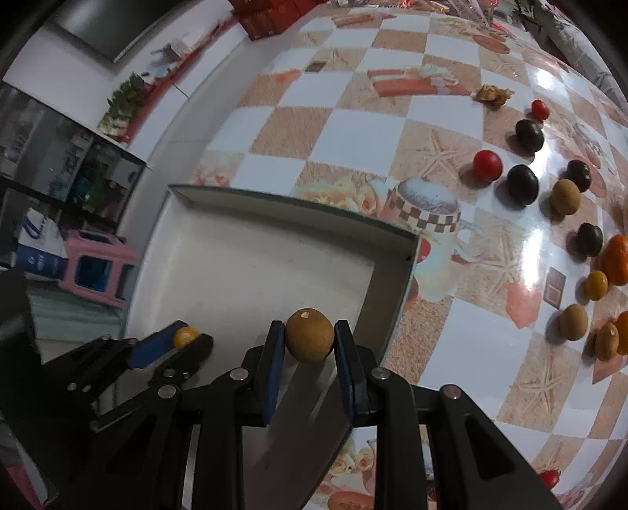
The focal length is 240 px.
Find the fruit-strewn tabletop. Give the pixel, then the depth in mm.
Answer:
[353, 129], 174 mm

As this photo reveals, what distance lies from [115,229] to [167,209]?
1575 mm

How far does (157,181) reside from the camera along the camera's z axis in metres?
1.23

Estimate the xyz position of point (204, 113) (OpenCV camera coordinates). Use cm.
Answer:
(-67.2, -99.6, 122.1)

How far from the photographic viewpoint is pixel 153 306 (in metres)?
0.20

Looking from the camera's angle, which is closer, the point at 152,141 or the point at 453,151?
the point at 453,151

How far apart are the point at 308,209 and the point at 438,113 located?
146 millimetres

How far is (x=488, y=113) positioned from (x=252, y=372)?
0.25 m

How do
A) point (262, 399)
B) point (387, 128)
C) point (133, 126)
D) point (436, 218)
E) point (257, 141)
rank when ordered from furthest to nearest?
1. point (133, 126)
2. point (257, 141)
3. point (387, 128)
4. point (436, 218)
5. point (262, 399)

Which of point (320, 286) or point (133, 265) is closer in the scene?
point (320, 286)

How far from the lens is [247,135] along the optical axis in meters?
0.21

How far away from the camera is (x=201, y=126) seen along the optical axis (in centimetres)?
119.3

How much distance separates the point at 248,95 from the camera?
0.23 meters

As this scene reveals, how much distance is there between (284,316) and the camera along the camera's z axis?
0.518ft

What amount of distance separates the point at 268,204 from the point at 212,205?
0.08 m

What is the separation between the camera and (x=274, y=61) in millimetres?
237

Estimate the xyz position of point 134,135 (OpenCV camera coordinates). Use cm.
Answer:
(-110.4, -84.0, 106.7)

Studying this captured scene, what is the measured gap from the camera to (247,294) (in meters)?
0.17

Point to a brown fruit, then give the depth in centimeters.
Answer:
[309, 334], 10.4 centimeters
